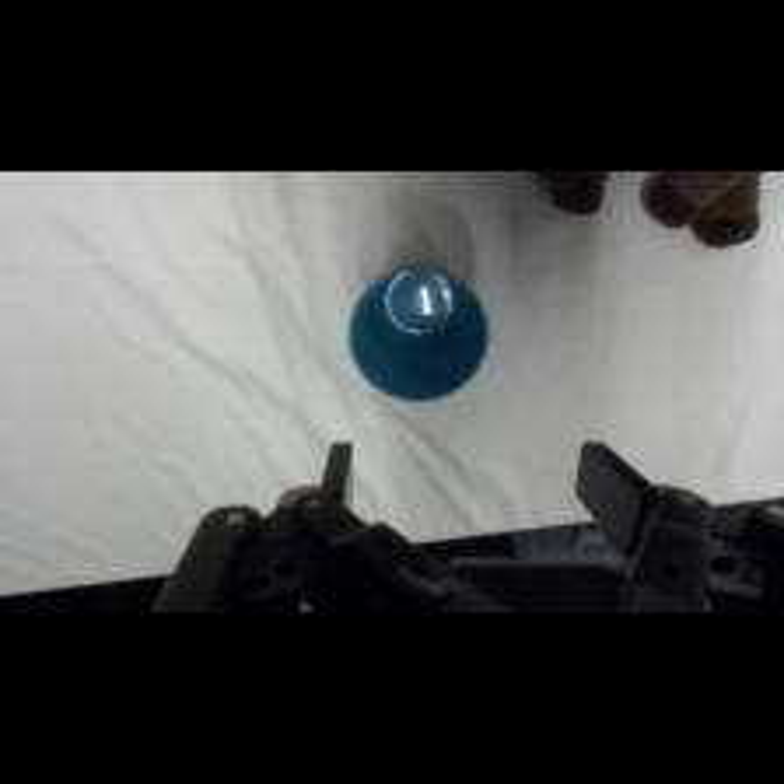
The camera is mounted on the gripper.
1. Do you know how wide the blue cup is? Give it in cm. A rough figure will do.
My estimate is 9cm.
